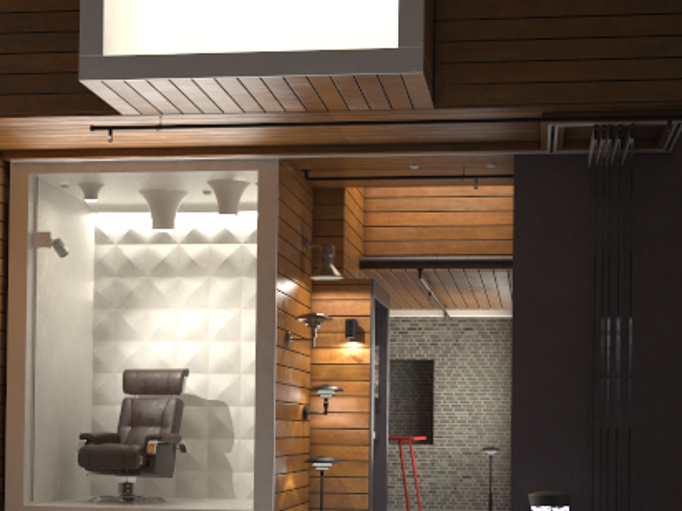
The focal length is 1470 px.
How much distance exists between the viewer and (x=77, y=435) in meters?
11.9

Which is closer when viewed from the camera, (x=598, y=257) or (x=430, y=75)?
(x=430, y=75)

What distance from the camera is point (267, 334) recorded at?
1056 cm

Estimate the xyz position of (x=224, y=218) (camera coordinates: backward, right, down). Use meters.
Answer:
(-12.42, -0.98, -0.31)

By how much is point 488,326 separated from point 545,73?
10.9 meters

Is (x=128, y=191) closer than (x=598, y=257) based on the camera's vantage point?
No

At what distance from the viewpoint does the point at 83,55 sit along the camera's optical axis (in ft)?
28.4

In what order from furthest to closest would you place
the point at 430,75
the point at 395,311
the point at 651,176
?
the point at 395,311, the point at 651,176, the point at 430,75

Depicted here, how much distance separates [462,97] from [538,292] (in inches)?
72.6

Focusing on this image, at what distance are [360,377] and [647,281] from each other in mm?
2784

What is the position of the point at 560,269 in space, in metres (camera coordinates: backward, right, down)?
(-10.49, 1.55, 0.10)

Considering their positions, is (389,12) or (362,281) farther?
(362,281)

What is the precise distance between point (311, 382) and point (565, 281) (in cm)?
268

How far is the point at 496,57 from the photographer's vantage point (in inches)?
366

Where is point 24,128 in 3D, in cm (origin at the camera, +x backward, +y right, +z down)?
(-1002, -214, -85)

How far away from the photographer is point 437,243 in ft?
44.7

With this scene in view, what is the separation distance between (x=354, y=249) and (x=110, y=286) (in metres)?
2.16

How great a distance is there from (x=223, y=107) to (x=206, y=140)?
3.55 ft

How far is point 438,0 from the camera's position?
30.8ft

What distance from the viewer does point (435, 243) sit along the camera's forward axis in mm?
13628

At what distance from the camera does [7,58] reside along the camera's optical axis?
9709 mm

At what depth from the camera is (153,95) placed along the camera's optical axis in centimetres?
900

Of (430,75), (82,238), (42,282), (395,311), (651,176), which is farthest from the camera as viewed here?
(395,311)
